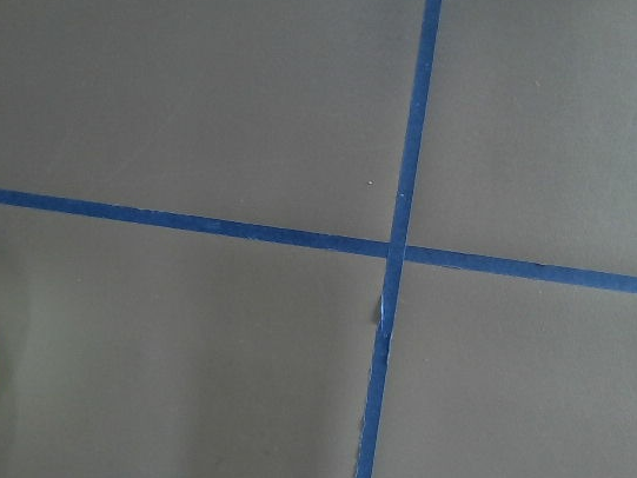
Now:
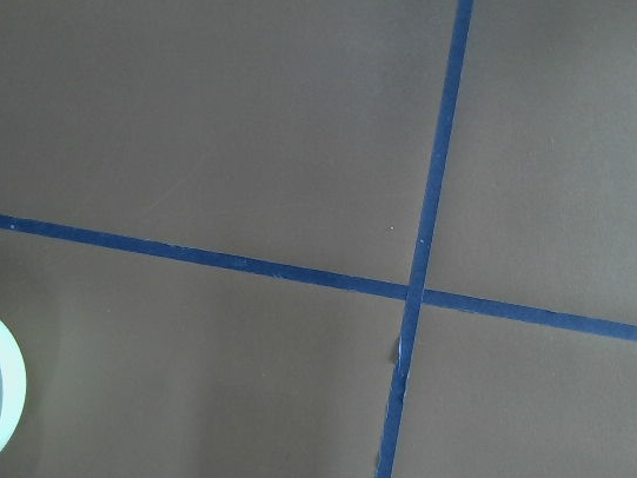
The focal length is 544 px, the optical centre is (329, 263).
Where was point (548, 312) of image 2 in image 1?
[536, 265]
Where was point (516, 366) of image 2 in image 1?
[504, 323]
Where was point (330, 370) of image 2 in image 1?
[310, 333]
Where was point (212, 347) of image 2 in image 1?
[187, 314]
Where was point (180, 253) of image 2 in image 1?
[150, 217]
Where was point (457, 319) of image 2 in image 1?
[441, 276]
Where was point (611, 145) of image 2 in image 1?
[600, 86]
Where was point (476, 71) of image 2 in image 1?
[455, 13]
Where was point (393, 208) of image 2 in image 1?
[372, 162]
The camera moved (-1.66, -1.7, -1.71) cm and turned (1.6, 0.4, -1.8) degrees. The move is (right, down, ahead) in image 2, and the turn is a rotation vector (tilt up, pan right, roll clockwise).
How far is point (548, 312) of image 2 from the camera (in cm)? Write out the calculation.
In image 1: (536, 265)
Lens distortion: small
With the camera's turn undone = (536, 265) rotated by (-1.6, -0.4, 1.8) degrees = (531, 287)
Shift in y = 287 − 312 = -25 px
Pixels from centre = 287 − 263 = 24 px
Depth = (focal length × move down − pixels from centre × move ahead) ÷ shift = (544 × (-1.7) − 24 × (-1.71)) ÷ (-25) = (-924.8 − (-41.04)) ÷ (-25) = -883.76 ÷ (-25) = 35.4 cm
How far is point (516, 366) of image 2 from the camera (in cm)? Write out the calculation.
In image 1: (504, 323)
Lens distortion: small
With the camera's turn undone = (504, 323) rotated by (-1.6, -0.4, 1.8) degrees = (498, 344)
Shift in y = 344 − 366 = -22 px
Pixels from centre = 344 − 263 = 81 px
Depth = (focal length × move down − pixels from centre × move ahead) ÷ shift = (544 × (-1.7) − 81 × (-1.71)) ÷ (-22) = (-924.8 − (-138.51)) ÷ (-22) = -786.29 ÷ (-22) = 35.7 cm
